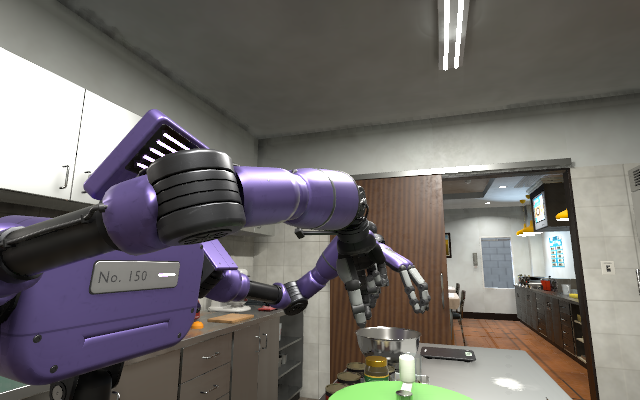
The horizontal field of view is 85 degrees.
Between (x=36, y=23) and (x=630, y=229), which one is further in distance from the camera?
(x=630, y=229)

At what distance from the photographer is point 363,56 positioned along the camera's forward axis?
2433 millimetres

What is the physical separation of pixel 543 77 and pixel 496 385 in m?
2.473

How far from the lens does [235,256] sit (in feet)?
11.413

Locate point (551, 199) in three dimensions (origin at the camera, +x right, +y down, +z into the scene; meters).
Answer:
(3.784, -0.008, 5.691)

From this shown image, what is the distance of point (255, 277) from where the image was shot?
3.766 metres

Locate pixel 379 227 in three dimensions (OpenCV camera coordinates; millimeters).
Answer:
(578, 267, 3381)

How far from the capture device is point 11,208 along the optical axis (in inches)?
65.84

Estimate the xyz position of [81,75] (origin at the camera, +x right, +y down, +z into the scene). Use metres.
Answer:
(-1.401, -0.731, 2.045)

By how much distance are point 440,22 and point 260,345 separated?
248.0 centimetres

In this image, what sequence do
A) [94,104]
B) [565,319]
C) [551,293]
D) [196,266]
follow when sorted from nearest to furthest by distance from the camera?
1. [196,266]
2. [94,104]
3. [565,319]
4. [551,293]

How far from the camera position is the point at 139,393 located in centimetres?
156.0

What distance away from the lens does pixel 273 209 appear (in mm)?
547

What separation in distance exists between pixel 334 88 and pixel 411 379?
260.0 centimetres

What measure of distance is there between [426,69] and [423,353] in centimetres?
199.6

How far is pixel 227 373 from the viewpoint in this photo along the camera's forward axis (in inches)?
86.47

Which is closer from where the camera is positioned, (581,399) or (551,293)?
(581,399)

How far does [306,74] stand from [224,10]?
0.813m

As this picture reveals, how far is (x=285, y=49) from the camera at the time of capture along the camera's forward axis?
2359 mm

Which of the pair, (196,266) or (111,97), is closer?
(196,266)

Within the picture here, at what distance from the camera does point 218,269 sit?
1132mm

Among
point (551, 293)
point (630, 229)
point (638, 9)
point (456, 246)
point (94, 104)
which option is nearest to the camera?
point (94, 104)

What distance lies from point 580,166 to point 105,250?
354.8cm
